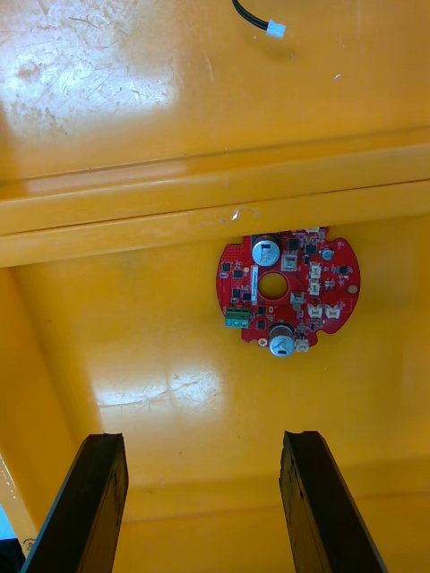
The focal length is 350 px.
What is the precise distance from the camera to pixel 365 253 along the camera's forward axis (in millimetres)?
231

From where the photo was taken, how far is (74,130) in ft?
0.672

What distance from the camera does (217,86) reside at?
19.7 centimetres

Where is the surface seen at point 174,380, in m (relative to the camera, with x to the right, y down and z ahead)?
(-0.024, 0.078, 0.267)

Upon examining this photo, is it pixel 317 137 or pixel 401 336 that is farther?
pixel 401 336

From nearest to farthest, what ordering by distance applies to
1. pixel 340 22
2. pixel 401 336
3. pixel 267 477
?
pixel 340 22 → pixel 401 336 → pixel 267 477

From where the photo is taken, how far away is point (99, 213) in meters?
0.157

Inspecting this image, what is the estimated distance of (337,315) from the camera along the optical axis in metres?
0.228

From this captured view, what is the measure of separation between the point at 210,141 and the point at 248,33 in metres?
0.058

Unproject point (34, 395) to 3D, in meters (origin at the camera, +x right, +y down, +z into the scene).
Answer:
(-0.120, 0.082, 0.244)

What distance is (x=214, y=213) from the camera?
0.157 metres

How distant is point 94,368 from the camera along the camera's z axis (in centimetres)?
26.4

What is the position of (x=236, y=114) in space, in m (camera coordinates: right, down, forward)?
(0.018, -0.094, 0.201)

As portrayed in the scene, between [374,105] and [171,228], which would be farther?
[374,105]

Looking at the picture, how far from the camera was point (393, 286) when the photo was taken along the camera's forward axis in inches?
9.41

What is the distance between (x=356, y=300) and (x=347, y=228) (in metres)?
0.046

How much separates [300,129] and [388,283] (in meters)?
0.119

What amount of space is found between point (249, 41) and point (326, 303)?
15.9 cm

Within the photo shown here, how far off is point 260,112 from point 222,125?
2.3cm

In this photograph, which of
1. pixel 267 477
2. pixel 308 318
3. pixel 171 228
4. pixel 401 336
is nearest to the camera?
pixel 171 228

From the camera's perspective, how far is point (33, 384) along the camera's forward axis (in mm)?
244

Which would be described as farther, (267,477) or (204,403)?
(267,477)

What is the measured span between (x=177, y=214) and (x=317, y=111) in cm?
11.1
